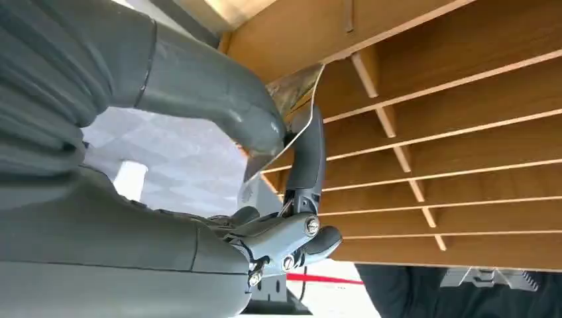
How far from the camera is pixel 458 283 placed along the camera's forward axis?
0.734m

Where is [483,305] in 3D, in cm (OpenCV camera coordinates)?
(51.0, 36.4, 71.6)

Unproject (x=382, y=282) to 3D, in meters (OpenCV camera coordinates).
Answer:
(0.259, 0.312, 0.732)

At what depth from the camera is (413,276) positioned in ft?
2.454

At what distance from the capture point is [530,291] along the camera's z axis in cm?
70.7

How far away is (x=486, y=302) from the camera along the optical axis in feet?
2.347

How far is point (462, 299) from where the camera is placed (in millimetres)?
727

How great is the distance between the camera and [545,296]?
701 mm

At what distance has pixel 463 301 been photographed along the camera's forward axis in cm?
72.5

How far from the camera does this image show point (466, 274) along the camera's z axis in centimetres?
73.9

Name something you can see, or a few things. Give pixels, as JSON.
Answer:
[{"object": "card", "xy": [287, 108]}]
